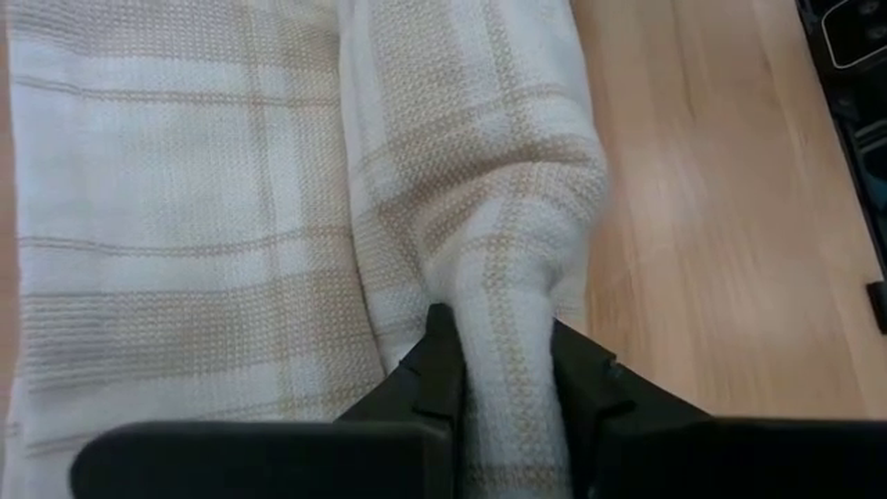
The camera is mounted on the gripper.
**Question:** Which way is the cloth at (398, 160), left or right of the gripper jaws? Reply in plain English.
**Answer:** Relative to the end effector, the cloth falls on the left.

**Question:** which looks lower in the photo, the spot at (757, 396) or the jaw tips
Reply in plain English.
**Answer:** The spot at (757, 396) is lower in the photo.

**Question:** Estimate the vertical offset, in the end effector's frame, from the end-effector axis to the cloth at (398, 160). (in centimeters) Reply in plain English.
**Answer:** For the arm to point straight at the cloth at (398, 160), its up/down shift in gripper coordinates is 4.0 centimeters up.

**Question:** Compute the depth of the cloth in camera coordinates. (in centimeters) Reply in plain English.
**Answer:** From where the picture was taken, the cloth is about 10.6 centimeters away.

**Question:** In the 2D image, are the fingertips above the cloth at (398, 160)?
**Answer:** No.

